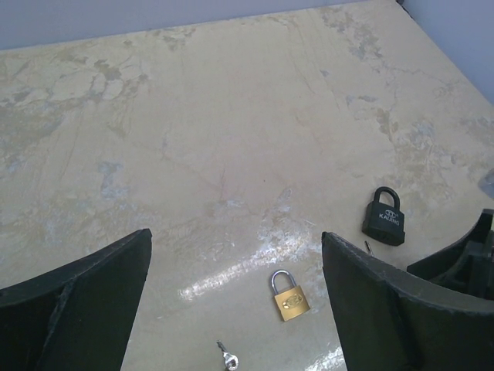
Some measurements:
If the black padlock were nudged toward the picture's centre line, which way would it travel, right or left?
left
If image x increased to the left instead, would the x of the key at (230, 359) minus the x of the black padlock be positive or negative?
positive
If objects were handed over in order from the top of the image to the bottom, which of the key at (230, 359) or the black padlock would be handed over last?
the key
